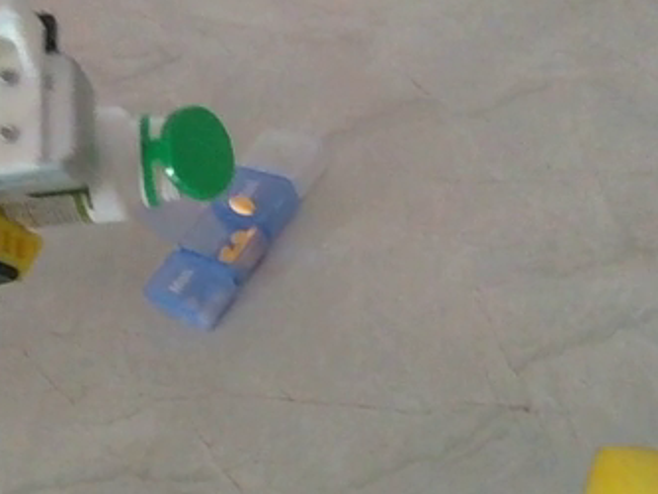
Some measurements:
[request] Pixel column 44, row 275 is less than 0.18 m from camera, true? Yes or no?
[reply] no
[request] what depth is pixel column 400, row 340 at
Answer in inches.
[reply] 13.2 in
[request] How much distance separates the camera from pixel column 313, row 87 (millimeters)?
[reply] 462 mm
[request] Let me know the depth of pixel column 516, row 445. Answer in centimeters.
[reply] 29.2 cm
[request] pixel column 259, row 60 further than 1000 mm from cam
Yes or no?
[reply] no
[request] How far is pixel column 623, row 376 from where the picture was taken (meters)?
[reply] 0.296 m
